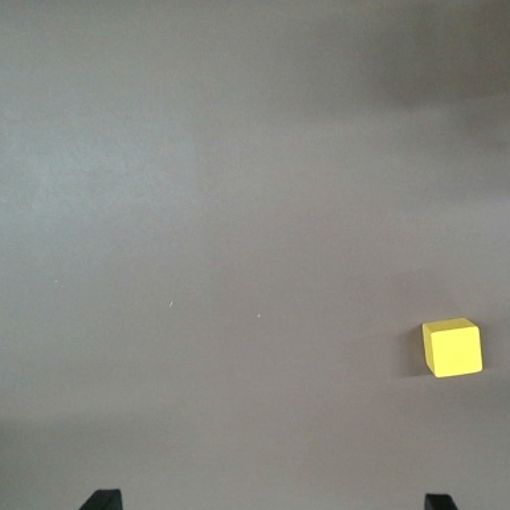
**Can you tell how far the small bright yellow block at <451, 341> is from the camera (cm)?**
approximately 52.8 cm

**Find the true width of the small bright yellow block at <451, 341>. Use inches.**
approximately 2.2 in

